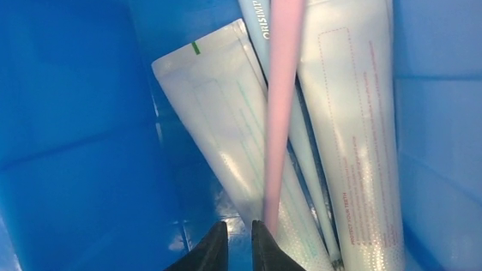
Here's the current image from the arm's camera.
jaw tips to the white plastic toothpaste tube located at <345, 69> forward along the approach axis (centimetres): 6
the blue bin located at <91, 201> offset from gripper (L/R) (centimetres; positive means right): -5
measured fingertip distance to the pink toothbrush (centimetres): 8
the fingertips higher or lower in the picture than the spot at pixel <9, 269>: higher
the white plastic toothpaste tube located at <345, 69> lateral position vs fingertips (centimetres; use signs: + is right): 5
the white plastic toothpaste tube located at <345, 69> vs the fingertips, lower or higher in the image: higher
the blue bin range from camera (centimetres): 12
